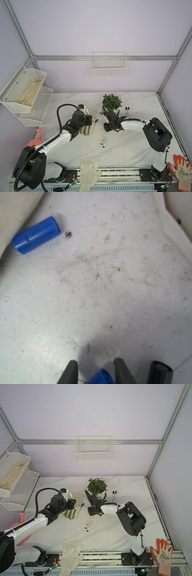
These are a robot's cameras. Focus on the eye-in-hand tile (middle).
fingertip-to-black pen cap seen at [158, 383] lateral offset	0.04 metres right
